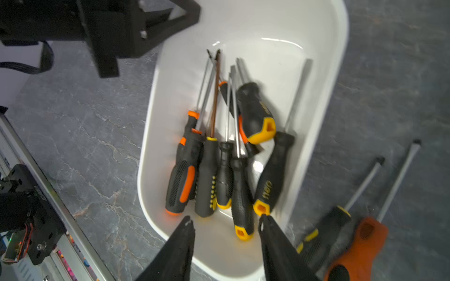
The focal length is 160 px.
[request] If the image were rotated 180 degrees in its own plane, which side of the screwdrivers seen at column 209, row 170 would the black-and-yellow screwdriver seen at column 326, row 230 be on, right or left?
[reply] Left
[request] If the image is covered over from the bottom upward, is the screwdrivers seen at column 209, row 170 hidden before the orange-handled screwdriver seen at column 360, row 243?
[reply] No
[request] Tracing a straight line with your finger from the orange-handled screwdriver seen at column 360, row 243 toward the screwdrivers seen at column 209, row 170, do you move left or right?
[reply] Left
[request] If the gripper is at the image centre, which way, left or right, must it move in the image to reach the orange-handled screwdriver seen at column 360, row 243?
[reply] Right
[request] Which of left or right would make the claim 'the black-and-yellow screwdriver seen at column 326, row 230 isn't on the gripper's ___' a lie, judging by the camera view?
[reply] Right
